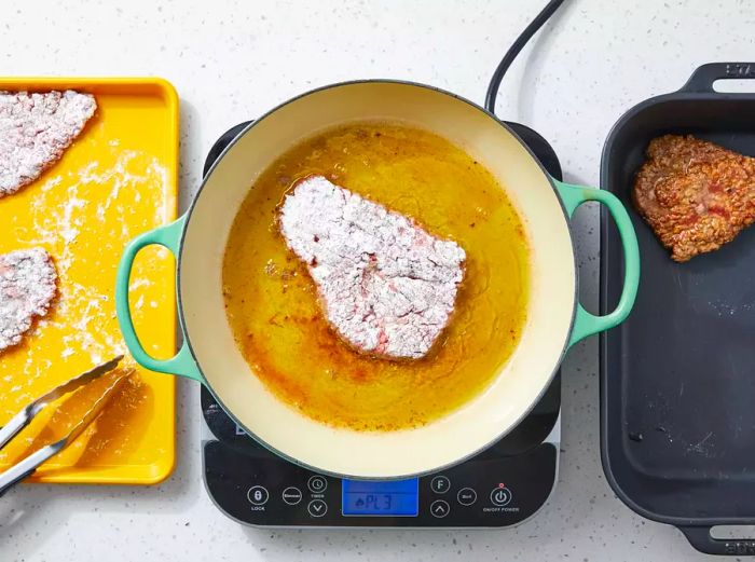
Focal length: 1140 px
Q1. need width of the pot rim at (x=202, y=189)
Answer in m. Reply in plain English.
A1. The pot rim at (x=202, y=189) measures 0.296 meters across.

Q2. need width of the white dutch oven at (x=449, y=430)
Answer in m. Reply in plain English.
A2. The white dutch oven at (x=449, y=430) measures 0.403 meters across.

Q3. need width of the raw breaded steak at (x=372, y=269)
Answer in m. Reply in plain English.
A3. The raw breaded steak at (x=372, y=269) measures 0.102 meters across.

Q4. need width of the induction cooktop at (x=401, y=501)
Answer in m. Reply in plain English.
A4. The induction cooktop at (x=401, y=501) measures 0.286 meters across.

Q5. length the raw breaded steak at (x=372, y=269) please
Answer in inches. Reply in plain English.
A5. Based on the photo, the length of the raw breaded steak at (x=372, y=269) is estimated at 6.3 inches.

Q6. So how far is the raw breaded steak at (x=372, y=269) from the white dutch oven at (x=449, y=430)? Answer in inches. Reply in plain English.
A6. In the real scene, the raw breaded steak at (x=372, y=269) and the white dutch oven at (x=449, y=430) are separated by 5.6 inches, point to point.

